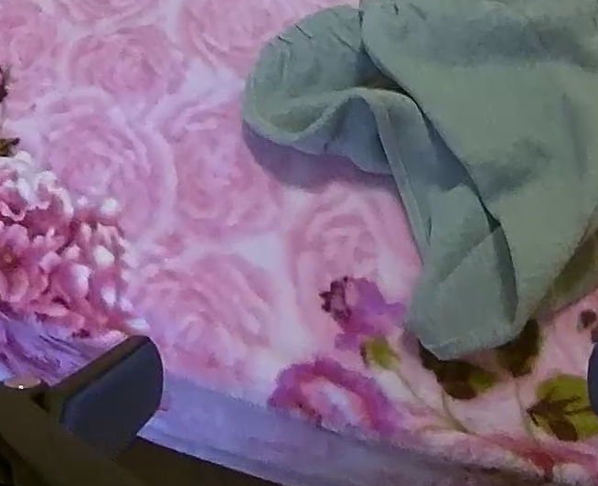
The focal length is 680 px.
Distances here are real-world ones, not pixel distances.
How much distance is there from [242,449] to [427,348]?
7.19 inches

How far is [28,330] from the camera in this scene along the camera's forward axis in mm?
516

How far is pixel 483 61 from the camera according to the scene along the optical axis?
53.7 cm

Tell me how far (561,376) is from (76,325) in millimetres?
363

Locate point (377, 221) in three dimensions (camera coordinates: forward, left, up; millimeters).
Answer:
(518, -59, 16)

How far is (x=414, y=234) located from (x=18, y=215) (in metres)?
0.331

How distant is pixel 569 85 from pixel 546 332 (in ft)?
0.664

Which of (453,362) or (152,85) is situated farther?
(152,85)

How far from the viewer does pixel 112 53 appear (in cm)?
62.7

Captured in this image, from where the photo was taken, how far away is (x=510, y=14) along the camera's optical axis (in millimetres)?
522

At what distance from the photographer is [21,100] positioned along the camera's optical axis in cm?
60.8

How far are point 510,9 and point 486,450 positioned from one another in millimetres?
354

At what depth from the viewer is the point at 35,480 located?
7.6 centimetres

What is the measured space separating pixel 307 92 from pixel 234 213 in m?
0.132

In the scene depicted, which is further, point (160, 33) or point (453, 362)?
point (160, 33)

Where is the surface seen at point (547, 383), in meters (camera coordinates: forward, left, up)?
(0.453, -0.172, -0.103)

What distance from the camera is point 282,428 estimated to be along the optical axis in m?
0.486

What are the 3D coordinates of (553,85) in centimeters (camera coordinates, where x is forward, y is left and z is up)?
(51.5, -20.5, 12.6)

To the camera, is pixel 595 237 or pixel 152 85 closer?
pixel 595 237

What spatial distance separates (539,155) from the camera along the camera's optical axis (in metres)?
0.494

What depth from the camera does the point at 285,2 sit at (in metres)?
0.647
